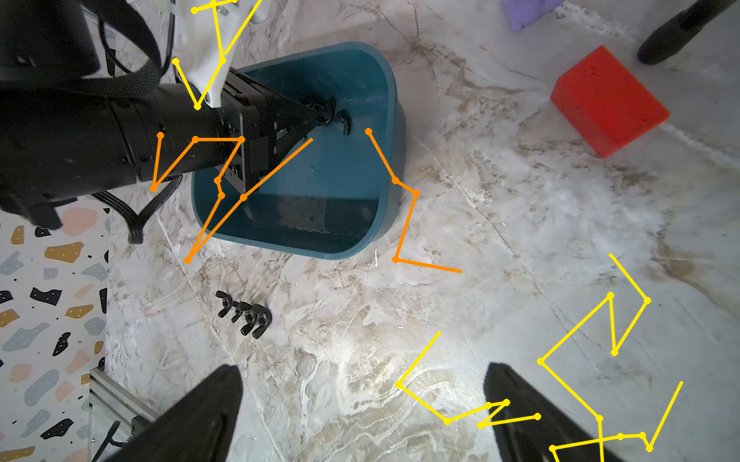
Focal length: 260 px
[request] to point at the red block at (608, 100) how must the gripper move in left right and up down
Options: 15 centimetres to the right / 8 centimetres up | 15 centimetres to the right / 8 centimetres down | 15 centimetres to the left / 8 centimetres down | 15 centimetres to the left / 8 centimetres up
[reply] 15 centimetres to the right / 8 centimetres up
